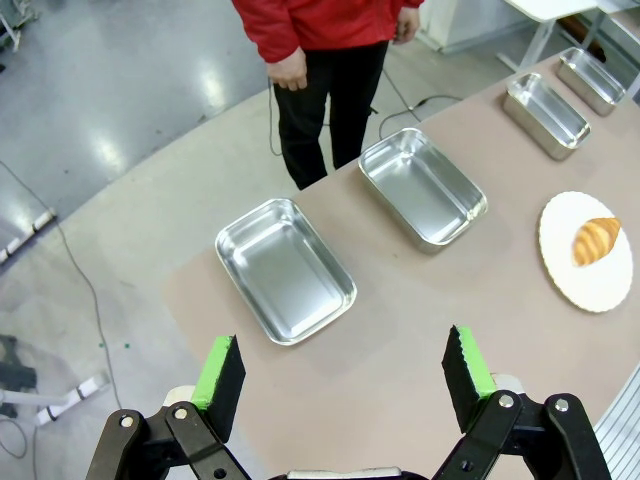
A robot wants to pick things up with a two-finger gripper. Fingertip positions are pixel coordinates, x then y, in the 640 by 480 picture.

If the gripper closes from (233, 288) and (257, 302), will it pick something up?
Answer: No

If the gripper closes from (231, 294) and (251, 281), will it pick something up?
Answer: Yes

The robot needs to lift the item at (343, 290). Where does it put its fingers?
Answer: [[305, 247], [323, 233]]

